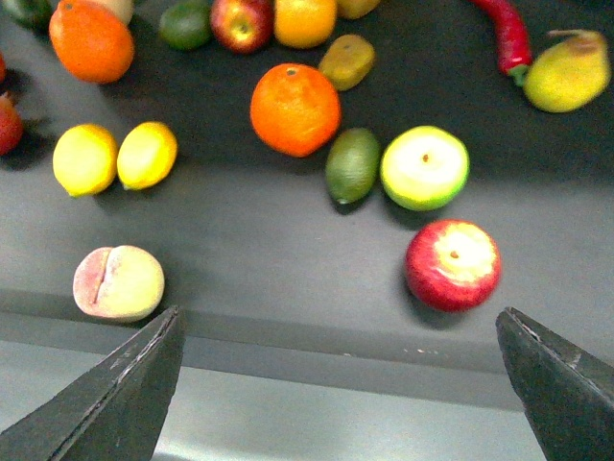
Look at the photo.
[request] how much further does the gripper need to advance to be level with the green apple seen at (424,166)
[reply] Approx. 27.6 cm.
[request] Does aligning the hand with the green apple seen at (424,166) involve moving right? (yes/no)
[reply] yes
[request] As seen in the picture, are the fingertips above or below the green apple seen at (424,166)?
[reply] In the picture, the fingertips are below the green apple seen at (424,166).
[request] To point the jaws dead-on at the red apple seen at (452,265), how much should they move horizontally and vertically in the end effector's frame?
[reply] The gripper should go 11.5 cm right and 11.6 cm down.
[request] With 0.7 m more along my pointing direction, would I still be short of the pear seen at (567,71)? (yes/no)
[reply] no
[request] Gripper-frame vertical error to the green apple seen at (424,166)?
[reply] You'd move 5.8 cm down.
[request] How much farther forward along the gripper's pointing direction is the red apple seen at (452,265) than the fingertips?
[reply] Close to 19.3 cm.
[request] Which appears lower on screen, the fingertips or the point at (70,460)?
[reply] The point at (70,460) is lower in the picture.
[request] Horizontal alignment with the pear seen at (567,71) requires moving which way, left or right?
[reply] right
